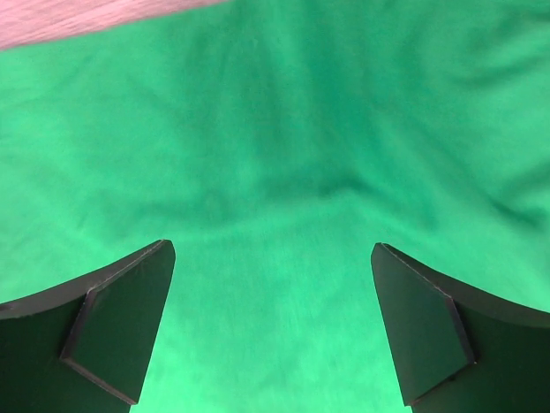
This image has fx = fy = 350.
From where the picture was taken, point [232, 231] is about 0.215 m away.
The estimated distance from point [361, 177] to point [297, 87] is 0.059 m.
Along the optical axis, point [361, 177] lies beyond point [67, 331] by 0.115 m.
